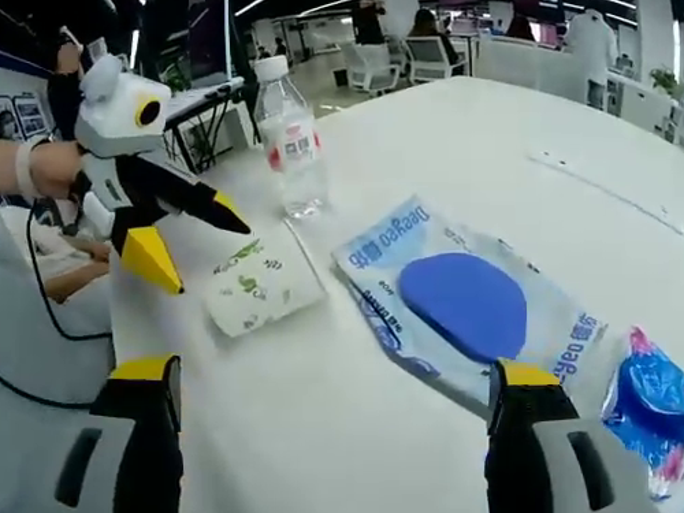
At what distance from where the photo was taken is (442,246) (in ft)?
0.782

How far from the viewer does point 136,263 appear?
0.483 ft

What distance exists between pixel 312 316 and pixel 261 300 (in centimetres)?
5.0

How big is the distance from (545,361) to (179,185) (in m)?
0.314

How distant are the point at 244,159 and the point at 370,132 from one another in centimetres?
24.0

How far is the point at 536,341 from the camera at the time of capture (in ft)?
0.511

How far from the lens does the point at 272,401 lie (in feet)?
0.562

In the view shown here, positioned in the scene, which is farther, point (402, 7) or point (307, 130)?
point (402, 7)

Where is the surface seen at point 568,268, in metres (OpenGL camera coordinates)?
(0.205, -0.016, -0.202)

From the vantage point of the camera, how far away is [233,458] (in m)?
0.141

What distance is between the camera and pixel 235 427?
157 mm

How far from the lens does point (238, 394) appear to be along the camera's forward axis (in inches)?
6.94

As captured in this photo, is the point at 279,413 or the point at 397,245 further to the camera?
the point at 397,245

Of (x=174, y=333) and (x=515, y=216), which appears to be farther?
(x=515, y=216)

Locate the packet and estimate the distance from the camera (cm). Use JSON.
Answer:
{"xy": [415, 238], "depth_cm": 25.0}

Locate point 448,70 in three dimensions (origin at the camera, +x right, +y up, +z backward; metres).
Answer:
(1.082, 1.825, -2.295)

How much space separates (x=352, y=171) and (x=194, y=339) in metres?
0.289

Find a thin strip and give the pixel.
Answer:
(606, 190)

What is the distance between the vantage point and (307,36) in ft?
13.567
